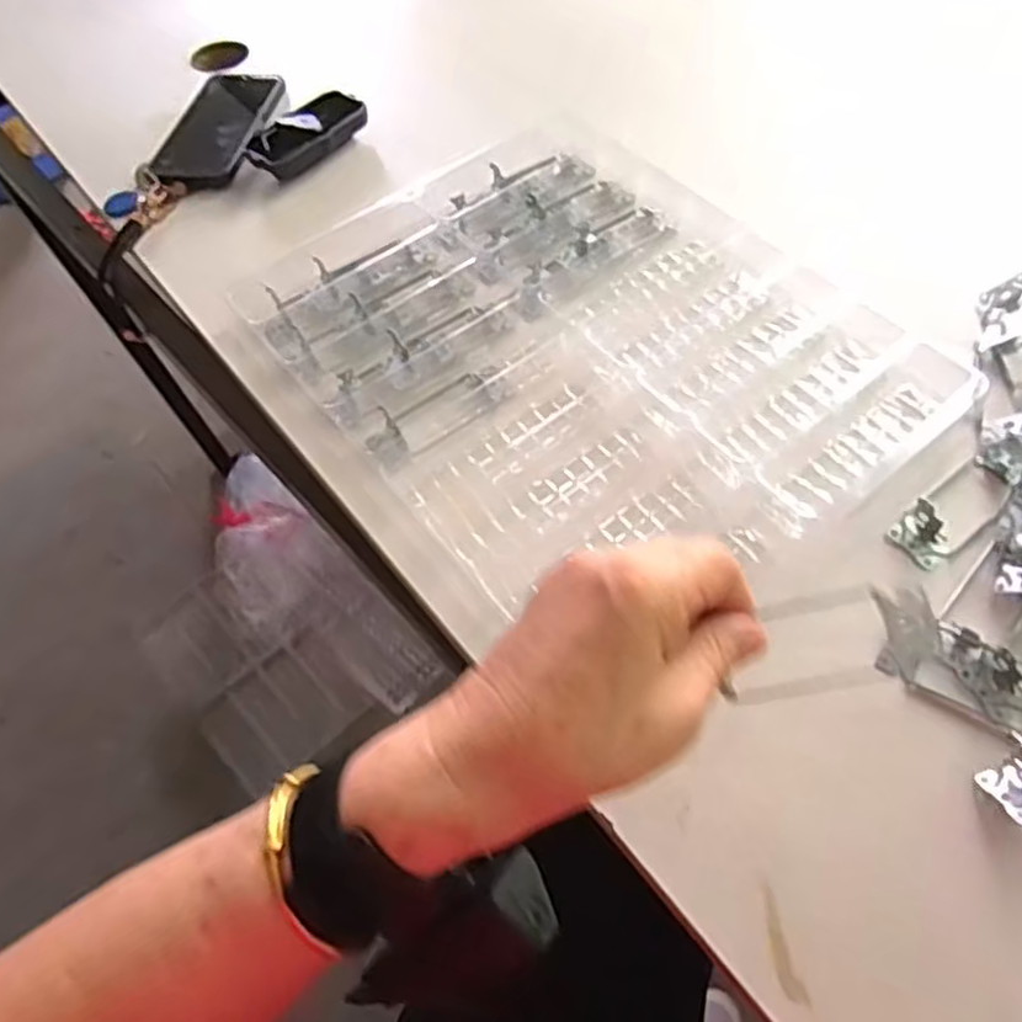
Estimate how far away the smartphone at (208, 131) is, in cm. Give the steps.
Edges: (269, 75), (189, 189)
True span parallel to the image plane ≈ 12.9 cm
Span in pixels = √((269 − 189)² + (189 − 75)²) = 139 px
Focal length ≈ 780 px
Depth = focal length × true span ÷ span in pixels = 780 × 12.9 ÷ 139 = 72.4 cm
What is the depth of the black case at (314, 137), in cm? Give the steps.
Edges: (257, 168), (359, 100)
True span parallel to the image plane ≈ 10.8 cm
Span in pixels = √((359 − 257)² + (168 − 100)²) = 123 px
Depth = focal length × true span ÷ span in pixels = 780 × 10.8 ÷ 123 = 68.5 cm
